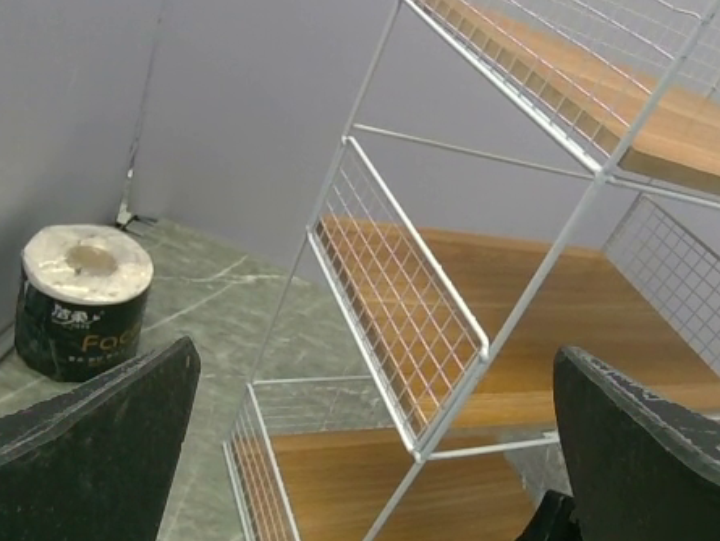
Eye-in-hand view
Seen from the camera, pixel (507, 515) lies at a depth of 60.5 cm.
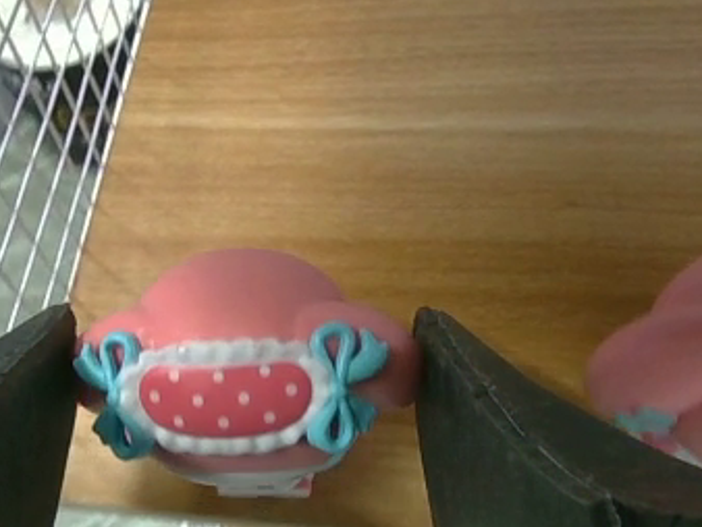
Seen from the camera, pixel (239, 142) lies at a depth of 20.5 cm.
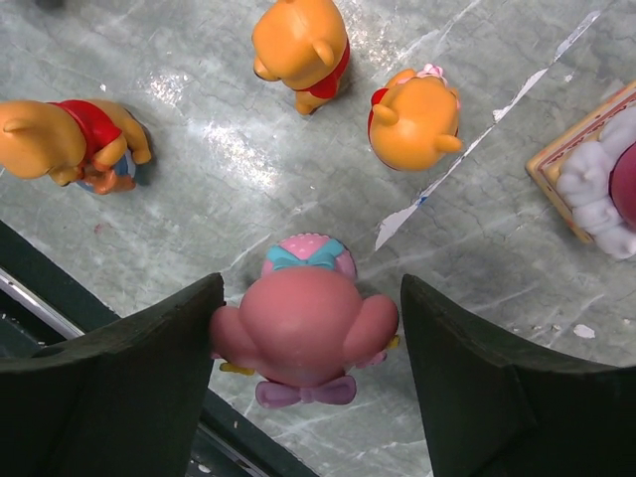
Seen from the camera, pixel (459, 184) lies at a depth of 14.6 cm.
